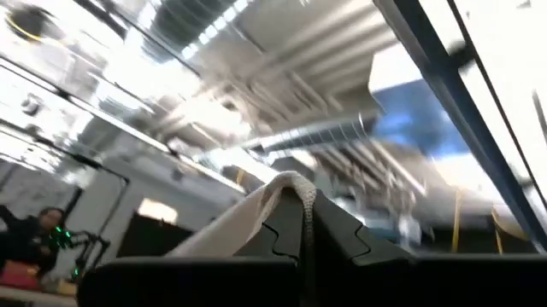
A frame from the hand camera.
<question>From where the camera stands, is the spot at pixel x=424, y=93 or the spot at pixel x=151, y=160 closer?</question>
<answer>the spot at pixel x=424, y=93</answer>
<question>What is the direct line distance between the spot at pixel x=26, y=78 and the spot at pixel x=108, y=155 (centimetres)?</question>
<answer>126 centimeters</answer>
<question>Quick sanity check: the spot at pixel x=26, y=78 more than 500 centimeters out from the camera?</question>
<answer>nope</answer>
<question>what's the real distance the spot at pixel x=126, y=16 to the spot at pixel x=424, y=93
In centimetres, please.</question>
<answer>287 centimeters</answer>
